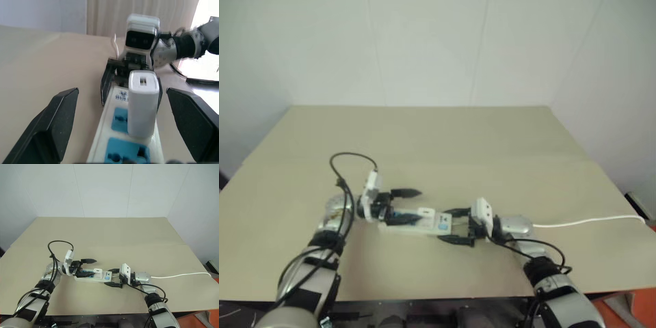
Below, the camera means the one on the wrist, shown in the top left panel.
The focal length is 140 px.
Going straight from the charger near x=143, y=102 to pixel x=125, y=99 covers 2.7 inches.
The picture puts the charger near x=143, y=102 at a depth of 3.9 inches.
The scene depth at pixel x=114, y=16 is 39.6 inches.
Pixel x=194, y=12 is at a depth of 36.4 inches.
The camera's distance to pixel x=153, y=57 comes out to 11.7 inches.
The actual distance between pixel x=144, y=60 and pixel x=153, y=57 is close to 3.9 inches.
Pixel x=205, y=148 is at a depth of 2.5 inches.
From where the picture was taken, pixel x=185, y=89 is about 11.3 inches away.
